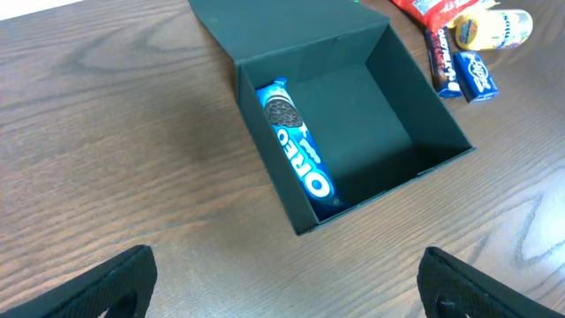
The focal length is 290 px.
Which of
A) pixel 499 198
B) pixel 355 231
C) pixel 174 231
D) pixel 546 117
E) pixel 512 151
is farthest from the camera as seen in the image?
pixel 546 117

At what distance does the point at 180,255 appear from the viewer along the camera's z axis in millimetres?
298

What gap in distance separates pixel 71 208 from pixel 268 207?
20.8 centimetres

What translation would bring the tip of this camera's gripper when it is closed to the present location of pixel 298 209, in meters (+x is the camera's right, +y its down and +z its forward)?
(0.015, 0.016, 0.188)

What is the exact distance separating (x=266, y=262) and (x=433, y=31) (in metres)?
0.414

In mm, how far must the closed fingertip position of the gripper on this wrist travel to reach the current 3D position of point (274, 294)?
230

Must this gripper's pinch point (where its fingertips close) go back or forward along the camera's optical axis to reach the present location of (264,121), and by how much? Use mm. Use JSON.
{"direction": "forward", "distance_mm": 196}

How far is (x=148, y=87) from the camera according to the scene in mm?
357

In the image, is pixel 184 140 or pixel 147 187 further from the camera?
pixel 184 140

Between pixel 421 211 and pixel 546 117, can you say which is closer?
pixel 421 211

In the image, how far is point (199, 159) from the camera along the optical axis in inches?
13.21

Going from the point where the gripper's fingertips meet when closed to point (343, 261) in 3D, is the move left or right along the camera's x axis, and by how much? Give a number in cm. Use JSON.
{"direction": "right", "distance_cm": 6.7}

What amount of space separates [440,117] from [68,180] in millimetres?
421

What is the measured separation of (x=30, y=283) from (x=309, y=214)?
273 millimetres

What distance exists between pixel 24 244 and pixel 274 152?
0.263m

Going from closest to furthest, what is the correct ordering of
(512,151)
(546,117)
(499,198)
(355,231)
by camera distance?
(355,231), (499,198), (512,151), (546,117)

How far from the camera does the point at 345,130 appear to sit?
0.377 metres

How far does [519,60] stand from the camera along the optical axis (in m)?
0.470

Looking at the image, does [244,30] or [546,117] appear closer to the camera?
[244,30]

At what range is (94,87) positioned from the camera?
13.63 inches

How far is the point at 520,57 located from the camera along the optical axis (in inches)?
18.57

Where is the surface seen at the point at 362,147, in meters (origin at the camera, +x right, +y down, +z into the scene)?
(0.101, -0.017, 0.372)

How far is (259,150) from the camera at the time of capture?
34.5cm

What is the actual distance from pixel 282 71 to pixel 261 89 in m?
0.037

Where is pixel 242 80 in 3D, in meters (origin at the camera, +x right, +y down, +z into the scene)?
(-0.047, -0.087, 0.316)

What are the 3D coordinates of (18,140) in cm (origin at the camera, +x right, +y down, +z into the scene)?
(-29.3, -2.2, 31.2)

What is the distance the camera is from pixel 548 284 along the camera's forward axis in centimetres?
34.7
